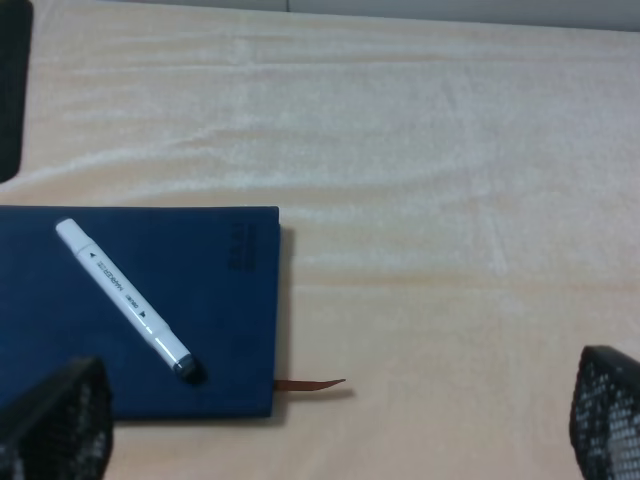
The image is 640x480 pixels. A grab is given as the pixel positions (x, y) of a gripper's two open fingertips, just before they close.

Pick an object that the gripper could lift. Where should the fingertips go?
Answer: [[97, 313], [148, 279]]

